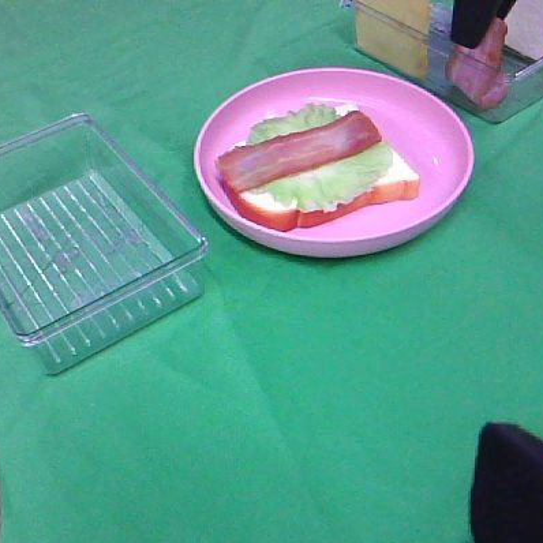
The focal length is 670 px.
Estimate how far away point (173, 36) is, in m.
0.71
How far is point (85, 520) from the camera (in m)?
0.37
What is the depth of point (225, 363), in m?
0.43
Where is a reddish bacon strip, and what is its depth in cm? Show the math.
Pixel: (248, 167)
Opposite edges: (221, 175), (374, 125)
Apparent size = sqrt((374 - 221)**2 + (175 - 125)**2) = 161 px
Real size ~ 12.6 cm
Depth = focal length * real size / apparent size = 670 * 12.6 / 161 = 52.4 cm
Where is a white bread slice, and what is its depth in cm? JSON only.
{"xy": [536, 21], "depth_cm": 60.2}
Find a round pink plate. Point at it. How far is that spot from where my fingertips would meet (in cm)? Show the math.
Where the fingertips would meet: pixel (231, 474), depth ~ 12.1 cm
Round pink plate: pixel (415, 122), depth ~ 55.7 cm
Ahead = object depth - fingertip depth = 55.7 - 12.1 = 43.6 cm
Right of the fingertips ~ 15.1 cm
Down from the fingertips ~ -17.7 cm
Distance = sqrt(ahead**2 + right**2 + down**2) = sqrt(43.6**2 + 15.1**2 + (-17.7)**2) = 49.4 cm
